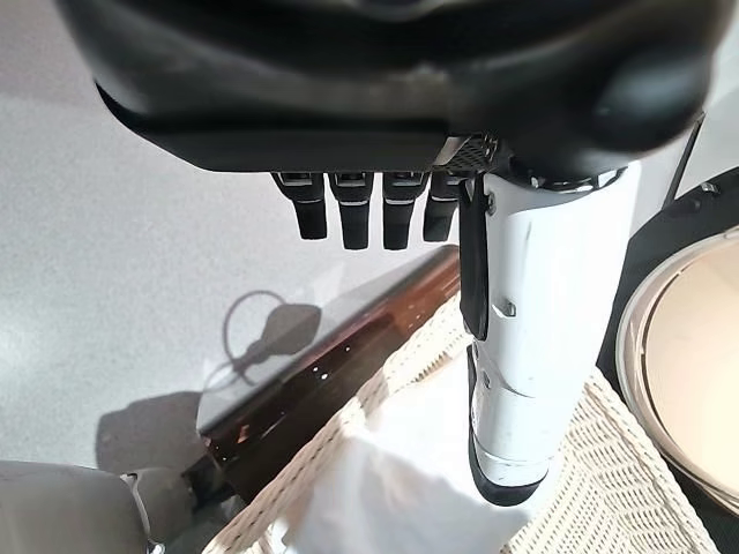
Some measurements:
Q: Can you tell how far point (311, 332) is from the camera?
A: 60.4 cm
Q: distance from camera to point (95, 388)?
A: 50.0 cm
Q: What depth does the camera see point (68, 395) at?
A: 49.0 cm
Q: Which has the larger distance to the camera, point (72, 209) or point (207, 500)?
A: point (72, 209)
